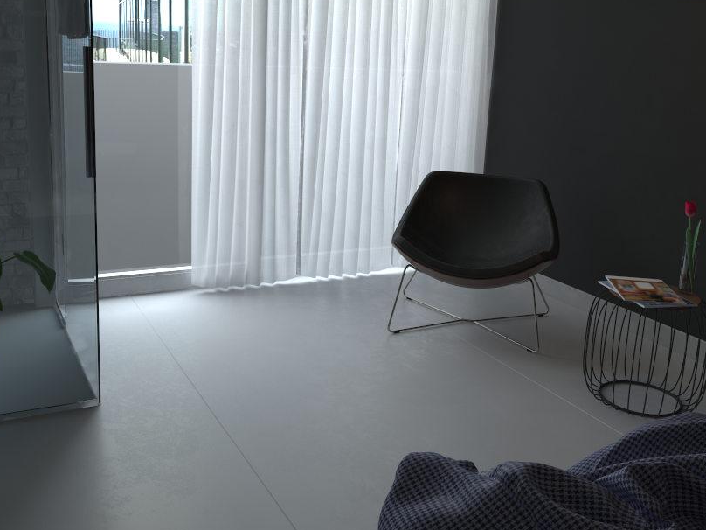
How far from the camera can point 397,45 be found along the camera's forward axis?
4.26 meters

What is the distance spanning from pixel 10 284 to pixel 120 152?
1422mm

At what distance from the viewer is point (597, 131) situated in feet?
12.8

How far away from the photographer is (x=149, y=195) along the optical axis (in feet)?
13.0

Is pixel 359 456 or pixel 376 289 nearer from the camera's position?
pixel 359 456

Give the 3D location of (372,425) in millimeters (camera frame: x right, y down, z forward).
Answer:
(68, 565, 2778)

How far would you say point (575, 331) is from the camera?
3.81 m

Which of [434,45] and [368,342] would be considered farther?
[434,45]

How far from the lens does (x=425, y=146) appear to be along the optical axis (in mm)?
4517

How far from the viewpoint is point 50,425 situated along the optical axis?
265 centimetres

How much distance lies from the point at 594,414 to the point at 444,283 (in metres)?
1.62

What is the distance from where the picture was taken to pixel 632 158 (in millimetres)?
3737

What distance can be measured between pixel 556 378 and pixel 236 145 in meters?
1.93

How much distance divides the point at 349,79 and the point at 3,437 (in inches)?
99.7

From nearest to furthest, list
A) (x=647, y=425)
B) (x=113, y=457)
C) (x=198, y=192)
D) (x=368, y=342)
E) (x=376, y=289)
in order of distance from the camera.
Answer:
(x=647, y=425)
(x=113, y=457)
(x=368, y=342)
(x=198, y=192)
(x=376, y=289)

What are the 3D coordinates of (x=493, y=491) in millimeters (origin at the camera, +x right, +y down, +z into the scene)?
(220, 355, 1246)

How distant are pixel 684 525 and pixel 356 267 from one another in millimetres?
3242

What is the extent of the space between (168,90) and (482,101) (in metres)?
1.88

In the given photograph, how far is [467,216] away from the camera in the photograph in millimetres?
4022

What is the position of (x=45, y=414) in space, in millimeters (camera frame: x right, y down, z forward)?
(-1082, 523, 2724)

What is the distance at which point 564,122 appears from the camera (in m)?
4.11

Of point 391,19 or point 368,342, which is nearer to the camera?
point 368,342

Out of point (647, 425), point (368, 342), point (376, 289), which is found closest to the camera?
point (647, 425)
